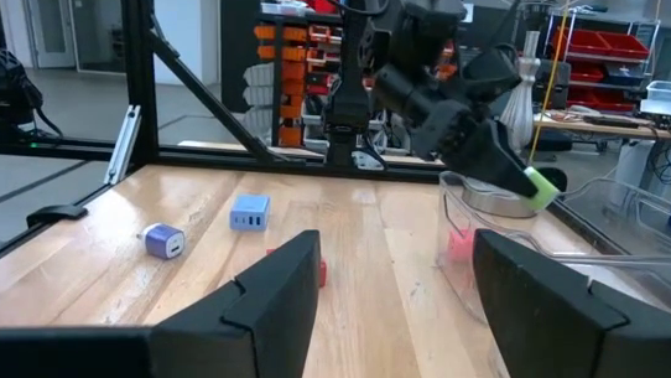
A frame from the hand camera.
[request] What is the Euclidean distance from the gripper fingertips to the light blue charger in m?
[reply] 0.433
